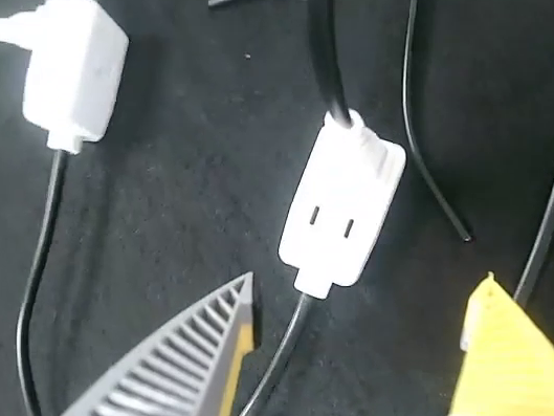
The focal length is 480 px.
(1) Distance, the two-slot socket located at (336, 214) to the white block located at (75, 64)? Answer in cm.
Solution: ~11.5 centimeters
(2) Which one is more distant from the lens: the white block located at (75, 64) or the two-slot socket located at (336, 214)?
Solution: The white block
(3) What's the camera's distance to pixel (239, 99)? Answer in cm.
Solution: ~18.8 centimeters
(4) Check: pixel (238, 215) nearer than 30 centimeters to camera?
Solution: Yep
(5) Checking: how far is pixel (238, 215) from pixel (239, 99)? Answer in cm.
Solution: ~4.6 centimeters
